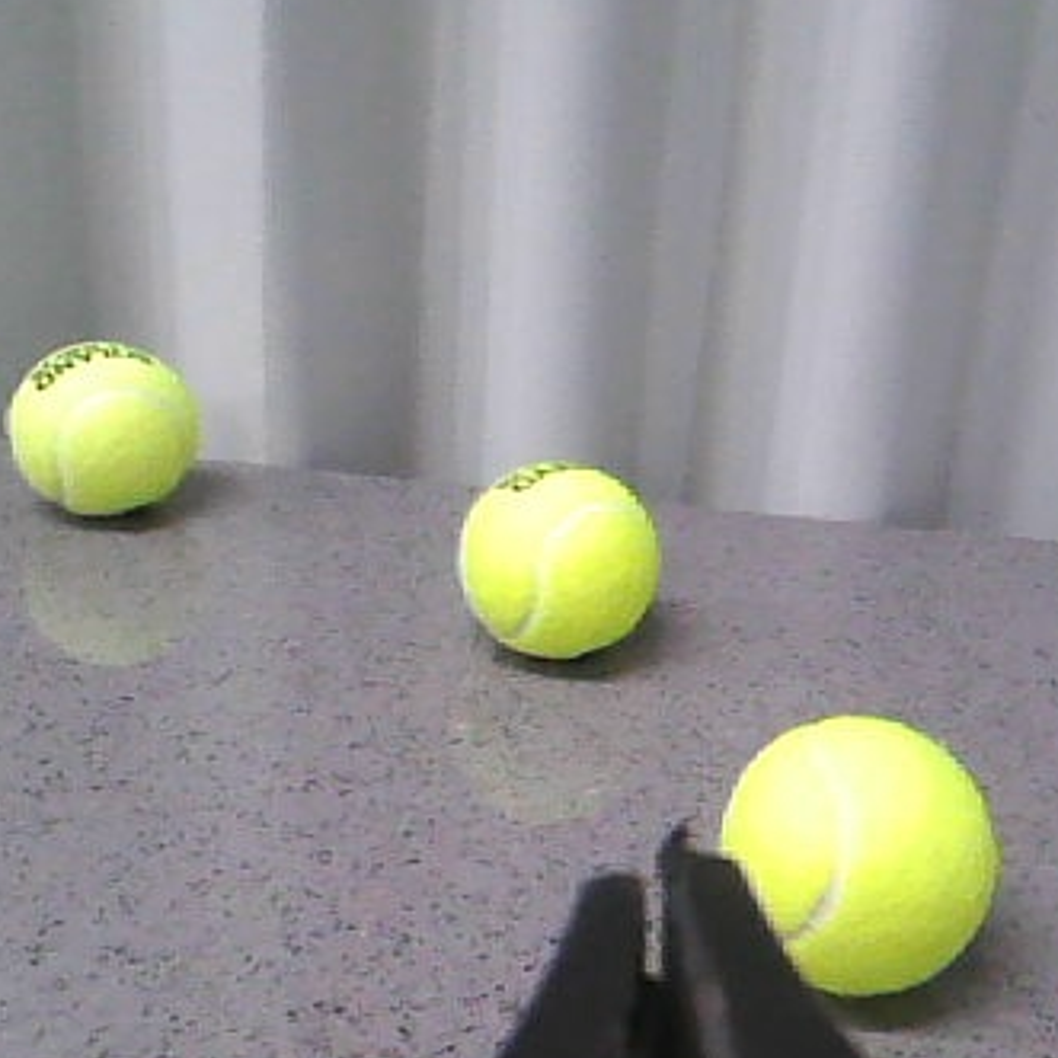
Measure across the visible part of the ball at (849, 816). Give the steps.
Physical size ≈ 6.5 cm
Edge pixels: (795, 730), (943, 966)
Size in pixels = sqrt((943 - 795)^2 + (966 - 730)^2) = 279 px
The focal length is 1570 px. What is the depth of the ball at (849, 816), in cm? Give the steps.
Distance = focal length * physical size / size in pixels = 1570 * 6.5 / 279 = 36.6 cm
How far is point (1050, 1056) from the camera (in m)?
0.376
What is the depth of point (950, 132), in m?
0.627
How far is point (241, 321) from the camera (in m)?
0.661
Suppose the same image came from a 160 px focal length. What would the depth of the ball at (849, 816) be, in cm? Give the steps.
Distance = focal length * physical size / size in pixels = 160 * 6.5 / 279 = 3.7 cm
